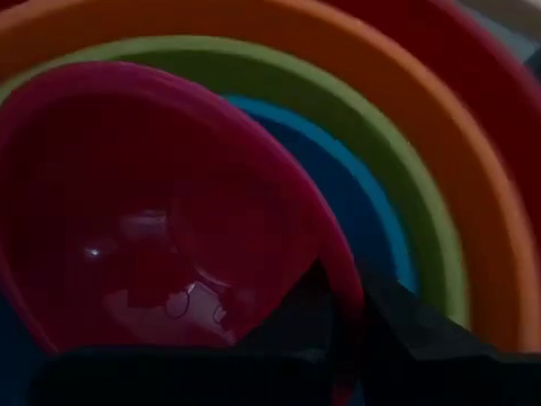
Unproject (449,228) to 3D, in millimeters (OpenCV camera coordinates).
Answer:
(68, 10, 133)

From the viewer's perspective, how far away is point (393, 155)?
14.6cm

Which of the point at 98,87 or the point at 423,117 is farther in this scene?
the point at 423,117

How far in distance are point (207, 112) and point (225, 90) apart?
0.303 ft

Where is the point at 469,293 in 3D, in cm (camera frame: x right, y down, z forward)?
(7.3, 3.3, 12.8)

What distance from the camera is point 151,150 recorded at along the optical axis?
10.9 cm

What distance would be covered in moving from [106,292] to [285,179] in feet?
0.285

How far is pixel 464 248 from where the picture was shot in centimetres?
13.2

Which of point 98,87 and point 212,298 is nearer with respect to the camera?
point 98,87

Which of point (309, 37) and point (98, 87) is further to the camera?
point (309, 37)

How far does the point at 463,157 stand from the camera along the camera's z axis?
0.447 ft

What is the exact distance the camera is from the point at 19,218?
0.390ft

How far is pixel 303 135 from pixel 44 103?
0.087 metres

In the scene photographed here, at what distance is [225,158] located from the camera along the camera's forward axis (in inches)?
4.19

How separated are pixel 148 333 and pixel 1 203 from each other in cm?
6.0

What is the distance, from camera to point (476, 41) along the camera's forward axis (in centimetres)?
13.8

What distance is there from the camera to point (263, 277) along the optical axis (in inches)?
4.71
